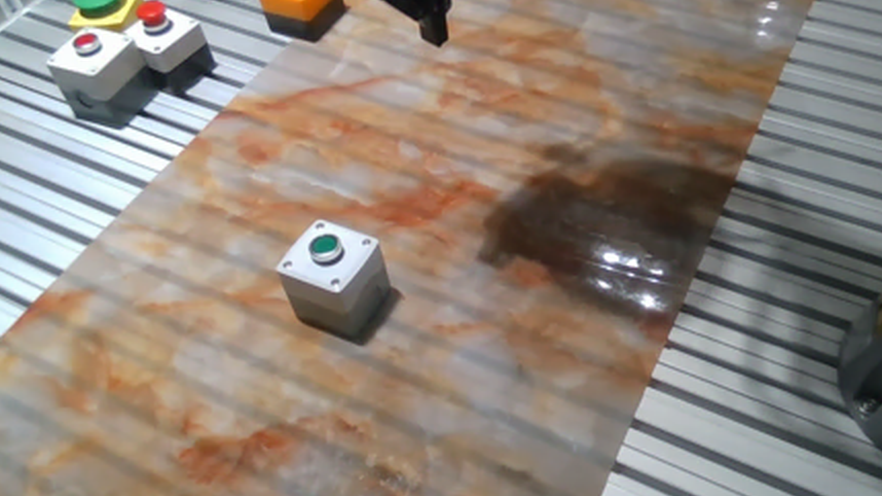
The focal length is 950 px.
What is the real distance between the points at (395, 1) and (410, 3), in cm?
1.8
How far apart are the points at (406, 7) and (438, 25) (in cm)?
5.4
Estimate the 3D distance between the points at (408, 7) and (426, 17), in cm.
3.7
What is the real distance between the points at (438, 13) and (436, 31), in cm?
1.7
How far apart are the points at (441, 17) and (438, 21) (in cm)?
1.0
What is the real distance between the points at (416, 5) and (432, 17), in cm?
3.2
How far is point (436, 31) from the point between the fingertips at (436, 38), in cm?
2.2
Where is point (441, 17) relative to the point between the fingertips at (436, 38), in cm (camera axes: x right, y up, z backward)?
0.6, 1.5, 1.8
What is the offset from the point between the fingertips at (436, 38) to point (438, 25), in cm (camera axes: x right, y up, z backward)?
0.5, 0.6, 2.3
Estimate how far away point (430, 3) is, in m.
0.796
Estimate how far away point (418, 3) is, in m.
0.793
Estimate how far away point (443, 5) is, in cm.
81.8
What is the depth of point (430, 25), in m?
0.820
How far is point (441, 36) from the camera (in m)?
0.833
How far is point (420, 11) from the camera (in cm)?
79.1
